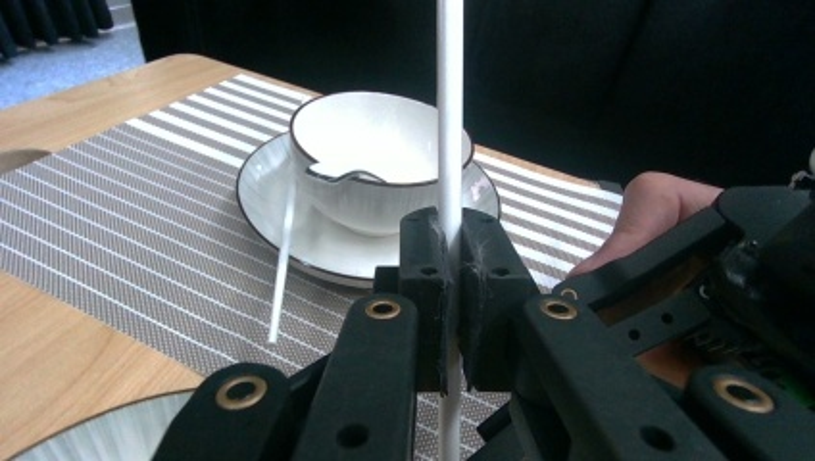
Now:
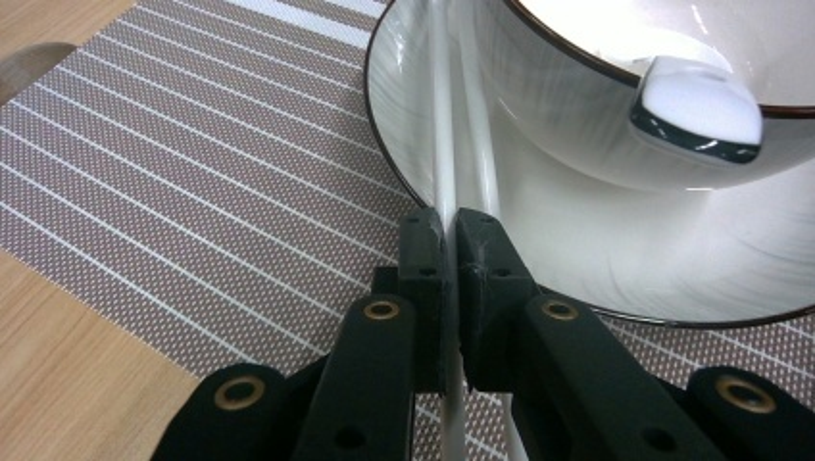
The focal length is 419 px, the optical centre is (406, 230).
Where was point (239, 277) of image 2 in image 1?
[143, 276]
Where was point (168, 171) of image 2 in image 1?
[106, 222]
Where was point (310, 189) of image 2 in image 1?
[198, 236]
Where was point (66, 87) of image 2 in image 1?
[39, 173]
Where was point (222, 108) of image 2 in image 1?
[149, 193]
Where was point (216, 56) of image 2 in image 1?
[150, 166]
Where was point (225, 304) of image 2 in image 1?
[132, 289]
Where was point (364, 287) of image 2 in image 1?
[221, 283]
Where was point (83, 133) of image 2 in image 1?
[48, 199]
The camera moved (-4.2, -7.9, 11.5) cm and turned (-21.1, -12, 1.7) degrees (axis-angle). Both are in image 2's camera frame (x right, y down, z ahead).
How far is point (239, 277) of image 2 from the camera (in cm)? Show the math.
Same point in image 1: (143, 276)
Lens distortion: small
Without the rotation = (143, 276) rotated by (21.1, 12, -1.7) degrees = (248, 128)
Disparity in y = 128 - 277 = -149 px
Pixels from centre = 128 - 230 = -102 px
Depth = (focal length * move down - pixels from centre * move ahead) / disparity = (419 * (-7.9) - (-102) * 11.5) / (-149) = (-3310.1 - (-1173)) / (-149) = -2137.1 / (-149) = 14.3 cm
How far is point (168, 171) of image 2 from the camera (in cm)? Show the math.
Same point in image 1: (106, 222)
Lens distortion: small
Without the rotation = (106, 222) rotated by (21.1, 12, -1.7) degrees = (206, 77)
Disparity in y = 77 - 171 = -94 px
Pixels from centre = 77 - 230 = -153 px
Depth = (focal length * move down - pixels from centre * move ahead) / disparity = (419 * (-7.9) - (-153) * 11.5) / (-94) = (-3310.1 - (-1759.5)) / (-94) = -1550.6 / (-94) = 16.5 cm
